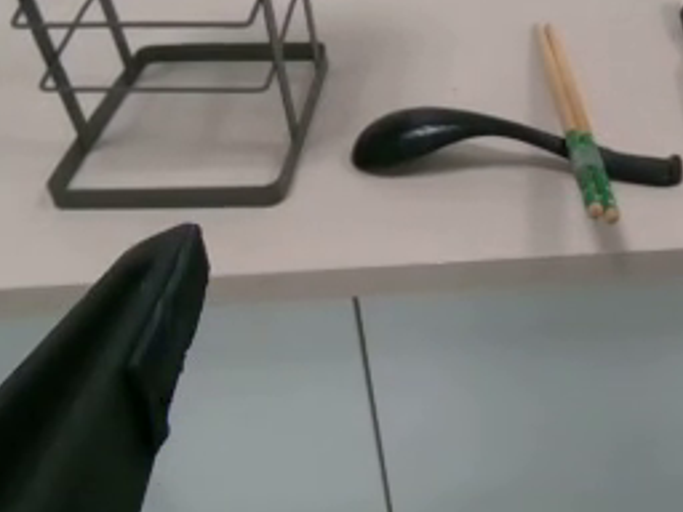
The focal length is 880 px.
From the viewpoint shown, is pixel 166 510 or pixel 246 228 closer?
pixel 246 228

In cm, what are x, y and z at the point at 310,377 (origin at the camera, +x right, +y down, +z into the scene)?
(-1.5, 6.2, 45.2)

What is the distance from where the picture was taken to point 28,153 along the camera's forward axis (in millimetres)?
502

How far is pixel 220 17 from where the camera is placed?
60.6 centimetres

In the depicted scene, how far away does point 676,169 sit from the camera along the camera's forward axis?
1.331 ft

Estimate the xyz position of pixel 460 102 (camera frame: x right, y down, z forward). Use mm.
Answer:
(67, -85, 490)

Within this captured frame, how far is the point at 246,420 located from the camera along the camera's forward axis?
1.566 feet

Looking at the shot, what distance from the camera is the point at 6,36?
0.63m

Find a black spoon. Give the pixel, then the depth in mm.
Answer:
[417,137], 431 mm

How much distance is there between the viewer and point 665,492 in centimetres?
50.0

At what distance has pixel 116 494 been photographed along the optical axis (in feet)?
0.33

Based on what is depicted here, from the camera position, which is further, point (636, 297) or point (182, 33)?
point (182, 33)

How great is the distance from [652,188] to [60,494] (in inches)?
14.60

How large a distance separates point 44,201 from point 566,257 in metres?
0.26

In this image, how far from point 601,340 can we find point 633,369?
29 millimetres

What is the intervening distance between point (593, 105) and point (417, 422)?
7.81 inches

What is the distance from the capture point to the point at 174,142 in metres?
0.49

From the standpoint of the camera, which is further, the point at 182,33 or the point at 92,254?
the point at 182,33
